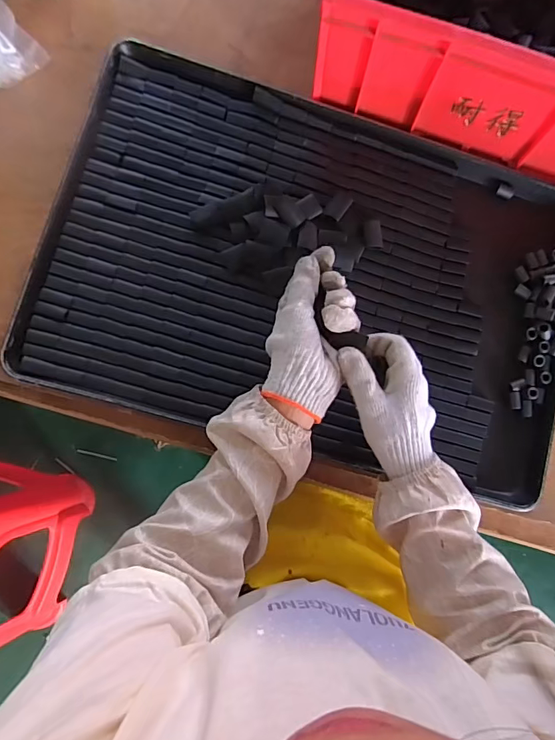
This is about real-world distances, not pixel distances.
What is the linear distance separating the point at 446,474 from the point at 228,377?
249 mm

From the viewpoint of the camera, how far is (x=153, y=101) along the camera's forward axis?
56.1 cm

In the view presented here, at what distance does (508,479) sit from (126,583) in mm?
411

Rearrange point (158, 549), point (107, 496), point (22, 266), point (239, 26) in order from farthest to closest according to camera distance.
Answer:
point (107, 496)
point (239, 26)
point (22, 266)
point (158, 549)

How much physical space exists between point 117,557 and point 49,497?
2.870ft

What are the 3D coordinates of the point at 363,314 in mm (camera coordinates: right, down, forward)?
(102, -61, 517)

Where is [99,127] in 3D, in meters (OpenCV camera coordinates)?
(-0.194, -0.265, 0.547)

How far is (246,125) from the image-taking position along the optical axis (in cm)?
55.8

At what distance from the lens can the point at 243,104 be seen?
0.56 m

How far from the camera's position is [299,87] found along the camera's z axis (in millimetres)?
590

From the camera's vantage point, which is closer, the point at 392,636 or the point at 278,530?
the point at 392,636

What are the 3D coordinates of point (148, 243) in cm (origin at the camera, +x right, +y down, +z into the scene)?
(-13.9, -13.5, 52.4)

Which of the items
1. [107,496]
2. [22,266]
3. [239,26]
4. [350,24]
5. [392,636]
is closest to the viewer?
[392,636]

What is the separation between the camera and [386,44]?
470mm

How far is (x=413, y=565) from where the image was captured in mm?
400

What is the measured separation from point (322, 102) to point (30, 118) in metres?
0.34

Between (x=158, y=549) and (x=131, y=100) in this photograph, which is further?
(x=131, y=100)

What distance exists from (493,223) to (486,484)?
1.070 feet

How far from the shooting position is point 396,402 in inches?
15.06

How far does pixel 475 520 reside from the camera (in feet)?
1.32

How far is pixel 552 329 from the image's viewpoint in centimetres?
51.1

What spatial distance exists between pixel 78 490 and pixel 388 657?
109.2cm

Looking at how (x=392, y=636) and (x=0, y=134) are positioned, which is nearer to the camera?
(x=392, y=636)
